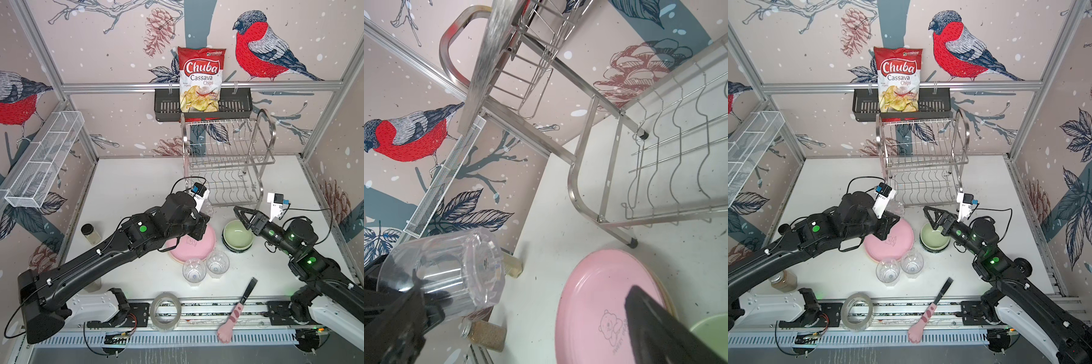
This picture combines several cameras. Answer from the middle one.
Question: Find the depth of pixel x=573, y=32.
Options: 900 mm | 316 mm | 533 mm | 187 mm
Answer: 533 mm

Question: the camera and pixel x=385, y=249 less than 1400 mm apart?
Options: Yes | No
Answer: Yes

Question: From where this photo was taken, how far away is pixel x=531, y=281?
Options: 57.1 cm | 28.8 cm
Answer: 57.1 cm

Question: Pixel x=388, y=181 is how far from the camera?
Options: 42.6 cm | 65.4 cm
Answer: 65.4 cm

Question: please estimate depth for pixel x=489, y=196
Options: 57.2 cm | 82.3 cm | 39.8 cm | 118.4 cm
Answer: 82.3 cm

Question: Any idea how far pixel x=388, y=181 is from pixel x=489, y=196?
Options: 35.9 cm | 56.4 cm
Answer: 35.9 cm

